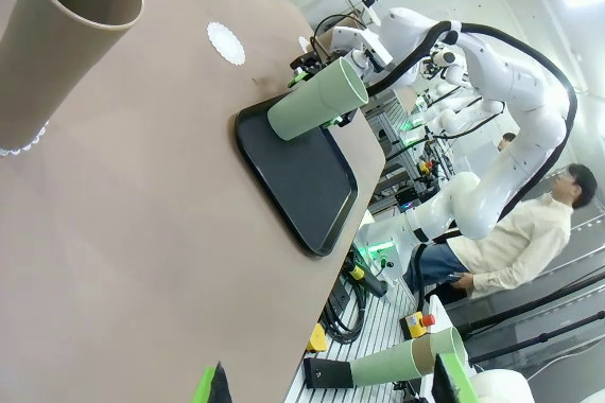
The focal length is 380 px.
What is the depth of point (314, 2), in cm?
402.3
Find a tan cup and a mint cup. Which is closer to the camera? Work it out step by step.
Tan cup: pixel (67, 19), depth ≈ 14.4 cm
Mint cup: pixel (335, 90), depth ≈ 55.6 cm
Comparison: 14.4 < 55.6
Closer: tan cup
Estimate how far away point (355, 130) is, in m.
1.039
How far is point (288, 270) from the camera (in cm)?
52.2
